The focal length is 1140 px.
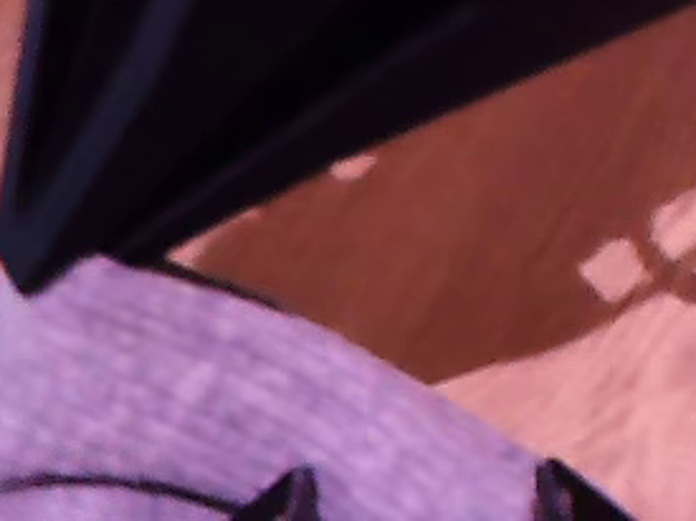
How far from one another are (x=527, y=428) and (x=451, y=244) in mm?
52

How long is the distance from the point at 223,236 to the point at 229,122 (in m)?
0.157

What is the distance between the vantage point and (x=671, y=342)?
0.235 metres

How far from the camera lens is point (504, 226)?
26.2 centimetres

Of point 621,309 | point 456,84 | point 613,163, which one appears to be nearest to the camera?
point 456,84

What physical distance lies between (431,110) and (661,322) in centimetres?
13.5

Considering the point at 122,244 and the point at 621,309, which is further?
the point at 621,309

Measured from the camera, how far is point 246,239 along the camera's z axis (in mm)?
272

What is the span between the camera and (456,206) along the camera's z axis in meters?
0.269

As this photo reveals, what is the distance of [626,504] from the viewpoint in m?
0.212

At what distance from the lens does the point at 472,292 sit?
25.1 cm

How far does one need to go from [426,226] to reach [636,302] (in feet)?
0.171

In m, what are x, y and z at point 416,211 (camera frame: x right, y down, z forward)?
(0.016, -0.012, 0.270)

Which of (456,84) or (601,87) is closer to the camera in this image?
(456,84)

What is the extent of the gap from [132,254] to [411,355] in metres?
0.122

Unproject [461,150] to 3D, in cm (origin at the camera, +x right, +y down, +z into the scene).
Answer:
(2.8, -2.7, 28.1)

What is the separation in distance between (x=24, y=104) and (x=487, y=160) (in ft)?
0.550

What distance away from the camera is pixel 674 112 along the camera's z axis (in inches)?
10.98

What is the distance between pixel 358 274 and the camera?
10.22 inches

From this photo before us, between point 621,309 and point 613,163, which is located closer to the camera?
point 621,309

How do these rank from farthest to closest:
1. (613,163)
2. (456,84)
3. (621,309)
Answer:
(613,163) → (621,309) → (456,84)

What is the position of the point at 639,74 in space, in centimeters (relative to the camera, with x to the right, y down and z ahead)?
(7.4, -4.8, 29.0)

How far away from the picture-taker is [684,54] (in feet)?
0.961
